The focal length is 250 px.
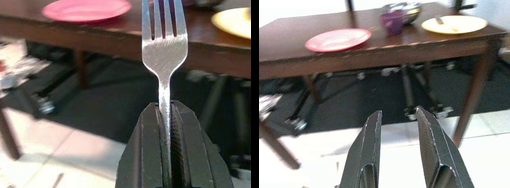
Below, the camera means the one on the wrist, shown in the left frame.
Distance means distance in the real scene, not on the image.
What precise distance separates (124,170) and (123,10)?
56.5 cm

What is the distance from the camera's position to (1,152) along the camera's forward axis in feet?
3.814

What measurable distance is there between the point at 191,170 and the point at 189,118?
0.023 metres

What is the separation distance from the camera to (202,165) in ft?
0.233

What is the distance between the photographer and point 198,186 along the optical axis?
66 mm

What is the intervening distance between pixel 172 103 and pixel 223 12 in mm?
528

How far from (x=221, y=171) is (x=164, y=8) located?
85mm

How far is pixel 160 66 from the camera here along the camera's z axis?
4.31 inches

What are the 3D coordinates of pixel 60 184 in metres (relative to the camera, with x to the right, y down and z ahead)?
(-0.254, 0.354, 1.009)

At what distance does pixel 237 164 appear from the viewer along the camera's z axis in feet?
3.124

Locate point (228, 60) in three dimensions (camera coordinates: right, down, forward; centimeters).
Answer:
(19.6, -6.3, 46.0)

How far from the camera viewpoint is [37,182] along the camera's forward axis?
1.023 metres

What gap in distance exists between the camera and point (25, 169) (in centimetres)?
107.8

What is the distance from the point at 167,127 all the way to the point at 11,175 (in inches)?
44.48

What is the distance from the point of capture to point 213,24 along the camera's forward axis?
0.518m

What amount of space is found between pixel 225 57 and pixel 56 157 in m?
0.892

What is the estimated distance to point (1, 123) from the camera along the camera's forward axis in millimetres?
1001

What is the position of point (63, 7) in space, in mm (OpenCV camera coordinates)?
(-162, -227, 644)
